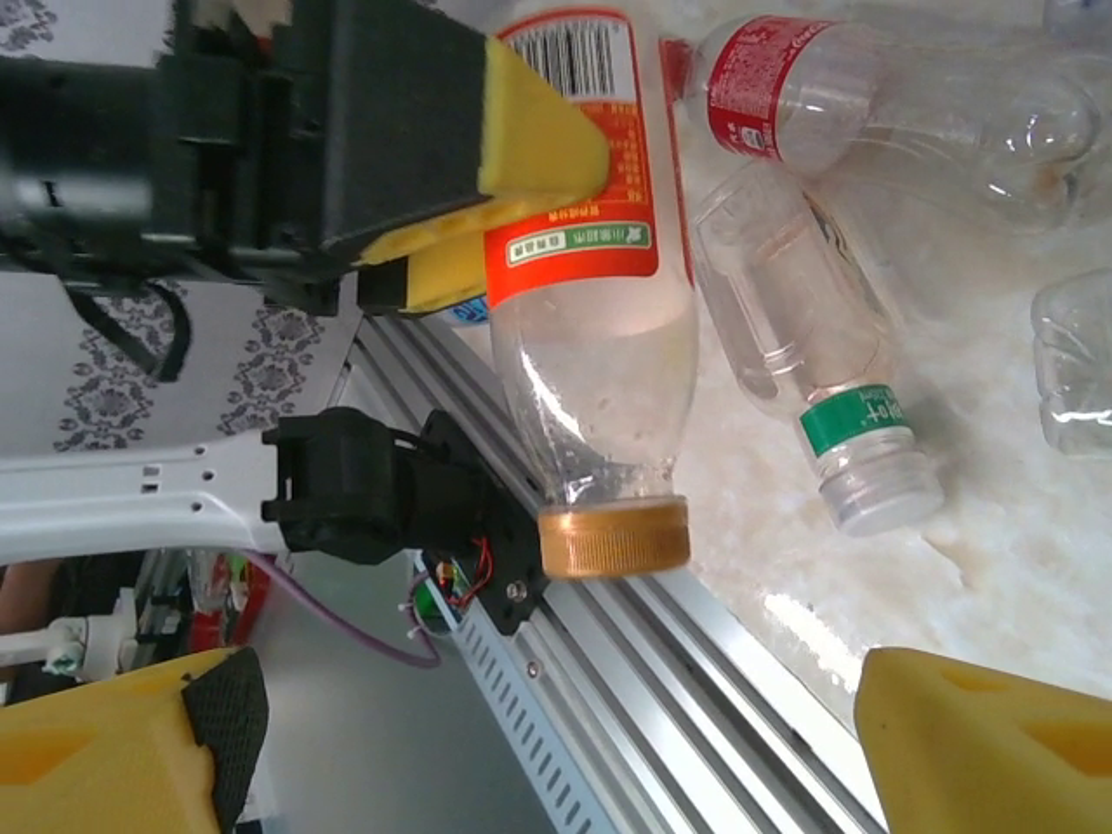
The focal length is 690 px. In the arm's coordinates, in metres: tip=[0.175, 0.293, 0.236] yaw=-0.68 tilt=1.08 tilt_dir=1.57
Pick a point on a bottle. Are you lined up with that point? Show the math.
Bottle: at (588, 278)
Going straight down, the gripper lands at: (1053, 655)
Offset right in the image ≈ -0.034 m
Offset up in the image ≈ 0.092 m
Image right, in the arm's axes = (cos(yaw), sin(yaw)) = (cos(-0.68), sin(-0.68)) = (0.778, -0.629)
Image up, in the arm's axes = (-sin(yaw), cos(yaw)) = (0.629, 0.778)
Move = offset right × image right + offset up × image up = -0.034 × (0.778, -0.629) + 0.092 × (0.629, 0.778) = (0.031, 0.093) m
Goal = tip + move = (0.175, 0.293) + (0.031, 0.093) = (0.206, 0.386) m
Distance to move = √(0.031² + 0.093²) = 0.098 m
Lined up (within 0.02 m)? 0.098 ≥ 0.02, so no
